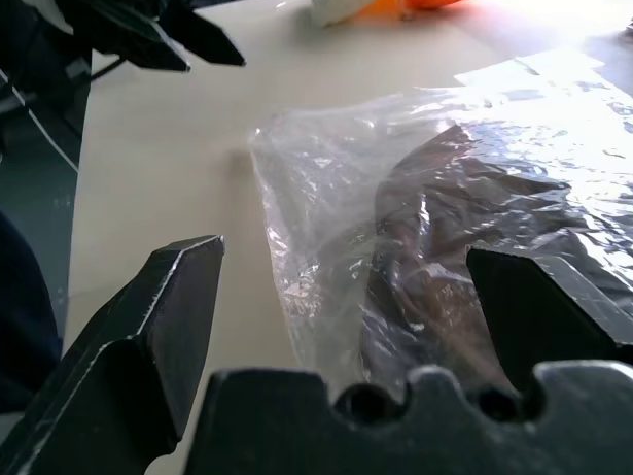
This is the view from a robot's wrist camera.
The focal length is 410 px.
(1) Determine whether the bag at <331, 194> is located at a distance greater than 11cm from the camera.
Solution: Yes
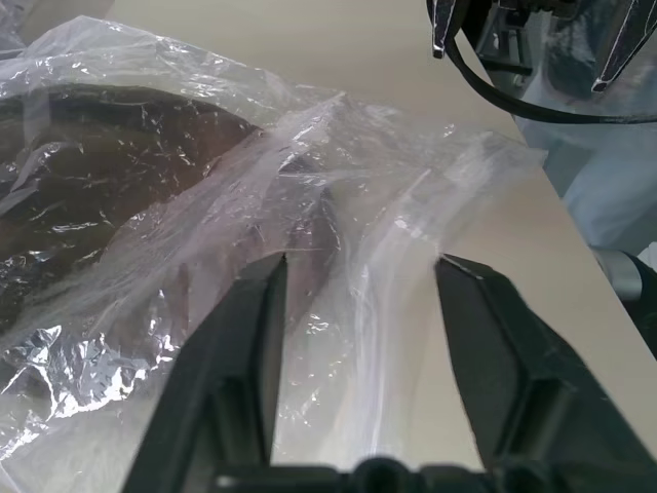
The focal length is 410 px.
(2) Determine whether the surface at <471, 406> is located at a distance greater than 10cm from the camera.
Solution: No
